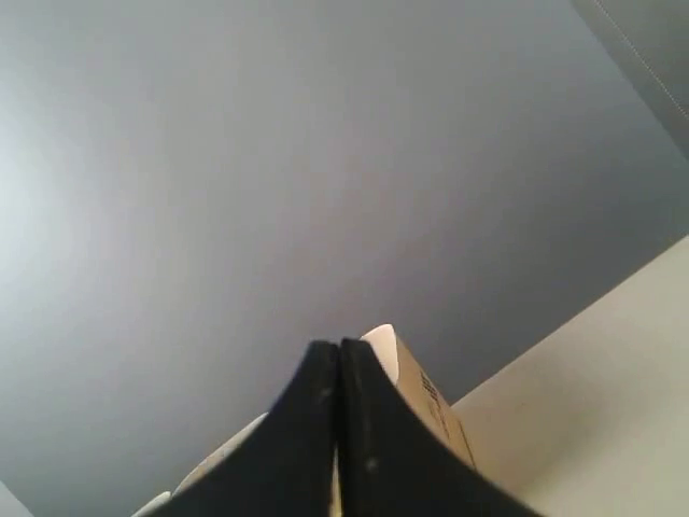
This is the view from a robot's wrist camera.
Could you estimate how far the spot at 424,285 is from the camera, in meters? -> 0.958 meters
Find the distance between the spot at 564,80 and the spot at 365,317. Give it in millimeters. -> 532 millimeters
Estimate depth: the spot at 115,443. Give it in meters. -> 1.060 meters
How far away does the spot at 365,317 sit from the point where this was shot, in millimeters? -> 973 millimeters
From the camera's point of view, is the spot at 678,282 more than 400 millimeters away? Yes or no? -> yes
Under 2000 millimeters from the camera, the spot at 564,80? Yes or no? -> yes
